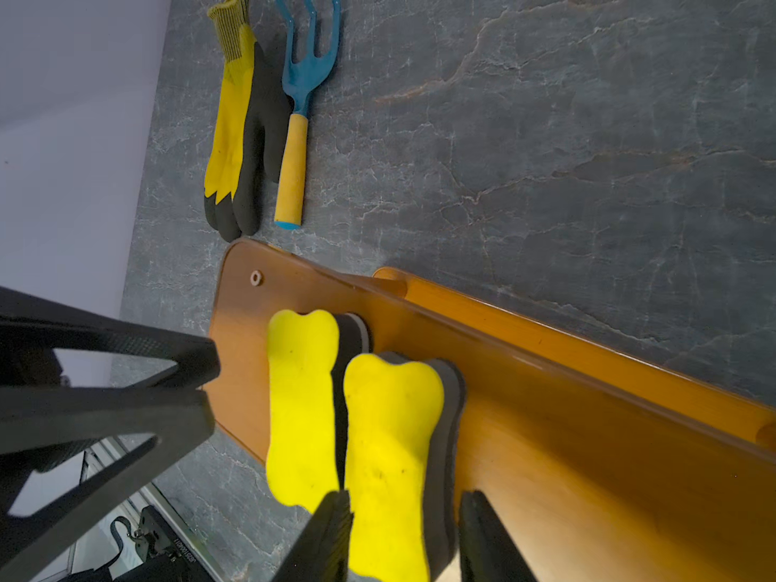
**What's the remaining forward stroke to the blue garden fork, in centimeters? A rough figure will do.**
35

**what move, relative to the hand itself, reaches the yellow-and-black glove
Measure in centimeters. A rough figure will do. Positive means right and down and forward.**
(-15, -7, 33)

**how far to strafe and how far to raise or lower to aim at the blue garden fork
Measure in centimeters. A rough figure will do. Positive means right and down.**
(-10, -12)

